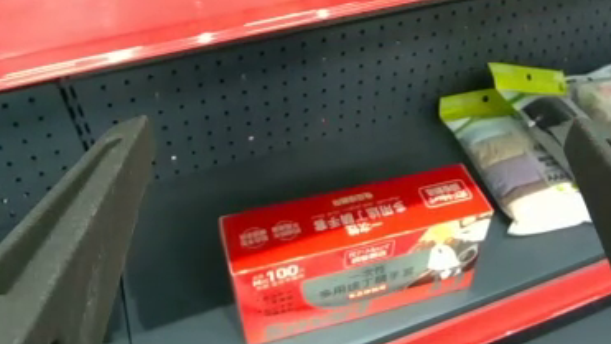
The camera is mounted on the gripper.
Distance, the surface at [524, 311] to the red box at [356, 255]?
22.8 cm

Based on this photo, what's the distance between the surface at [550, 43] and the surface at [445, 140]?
21.6 cm

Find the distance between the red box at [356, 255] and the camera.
46.7 cm

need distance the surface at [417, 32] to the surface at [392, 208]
29.5 cm

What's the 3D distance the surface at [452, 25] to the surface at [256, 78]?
26.2 cm

